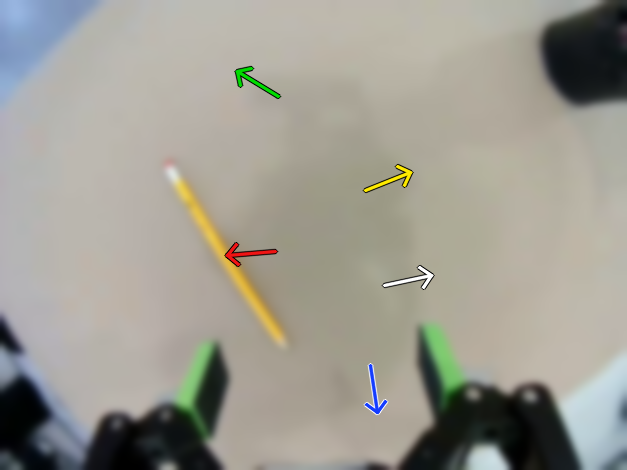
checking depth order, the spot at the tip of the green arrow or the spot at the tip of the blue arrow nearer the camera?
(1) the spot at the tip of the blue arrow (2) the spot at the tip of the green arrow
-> 2
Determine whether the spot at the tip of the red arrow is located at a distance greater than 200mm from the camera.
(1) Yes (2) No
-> 1
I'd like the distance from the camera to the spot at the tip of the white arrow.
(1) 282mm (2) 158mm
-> 1
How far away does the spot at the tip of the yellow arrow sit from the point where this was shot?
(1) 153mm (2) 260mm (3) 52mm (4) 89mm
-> 2
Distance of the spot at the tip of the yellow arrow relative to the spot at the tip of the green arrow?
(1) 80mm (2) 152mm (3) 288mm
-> 2
